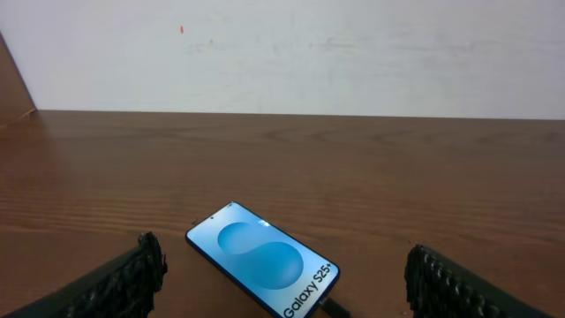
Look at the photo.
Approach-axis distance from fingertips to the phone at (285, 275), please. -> 0.123 metres
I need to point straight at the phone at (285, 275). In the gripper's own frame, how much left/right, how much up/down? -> right 0.001 metres, then down 0.144 metres
